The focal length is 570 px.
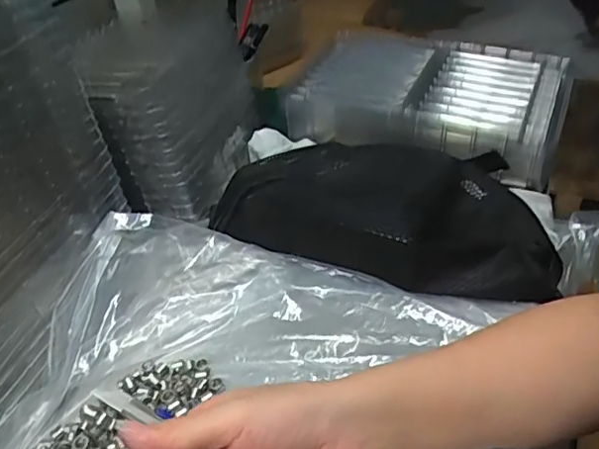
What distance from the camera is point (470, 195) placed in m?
0.493

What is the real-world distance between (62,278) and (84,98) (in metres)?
0.134

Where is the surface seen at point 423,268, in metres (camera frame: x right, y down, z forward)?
(0.096, 0.034, 0.440)

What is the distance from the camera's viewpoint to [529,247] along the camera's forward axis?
434 millimetres

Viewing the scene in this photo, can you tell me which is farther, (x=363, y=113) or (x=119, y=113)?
(x=363, y=113)

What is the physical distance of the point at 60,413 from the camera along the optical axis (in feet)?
1.347

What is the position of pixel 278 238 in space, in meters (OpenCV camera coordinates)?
(-0.017, 0.012, 0.480)

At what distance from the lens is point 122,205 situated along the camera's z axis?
0.482 meters

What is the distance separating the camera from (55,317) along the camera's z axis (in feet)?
1.354

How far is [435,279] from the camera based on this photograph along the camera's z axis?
44.2 centimetres

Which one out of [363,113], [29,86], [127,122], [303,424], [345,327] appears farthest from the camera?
[363,113]

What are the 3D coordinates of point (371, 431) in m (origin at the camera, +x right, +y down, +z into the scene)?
(0.039, 0.110, 0.302)

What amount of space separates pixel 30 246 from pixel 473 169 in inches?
14.55

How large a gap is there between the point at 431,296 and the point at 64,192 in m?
0.286

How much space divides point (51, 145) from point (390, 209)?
0.824 ft

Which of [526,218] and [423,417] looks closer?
[423,417]

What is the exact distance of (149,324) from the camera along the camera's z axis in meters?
0.454

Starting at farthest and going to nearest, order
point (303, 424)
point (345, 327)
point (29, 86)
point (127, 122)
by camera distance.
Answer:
1. point (127, 122)
2. point (345, 327)
3. point (29, 86)
4. point (303, 424)

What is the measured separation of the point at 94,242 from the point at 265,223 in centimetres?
13.5

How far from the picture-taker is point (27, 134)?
0.381 m

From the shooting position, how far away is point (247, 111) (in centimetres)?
59.6

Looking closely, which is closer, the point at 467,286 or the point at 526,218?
the point at 467,286

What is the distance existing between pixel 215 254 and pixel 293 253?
73 mm
